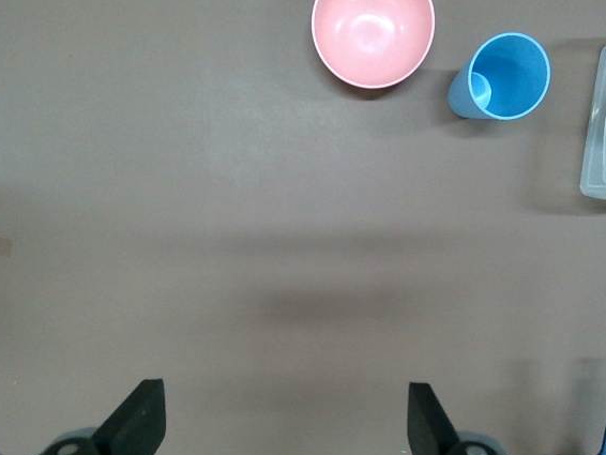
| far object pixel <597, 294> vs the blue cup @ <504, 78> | Pixel <597, 294>. |
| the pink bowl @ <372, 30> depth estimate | 0.498 meters. |
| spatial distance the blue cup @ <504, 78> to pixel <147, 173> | 0.451 meters. |
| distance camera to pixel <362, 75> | 0.497 meters. |
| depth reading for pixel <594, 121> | 0.511 meters. |
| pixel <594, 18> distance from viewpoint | 0.503 meters. |
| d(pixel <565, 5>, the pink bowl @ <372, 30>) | 0.242 meters. |
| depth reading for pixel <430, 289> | 0.554 meters. |
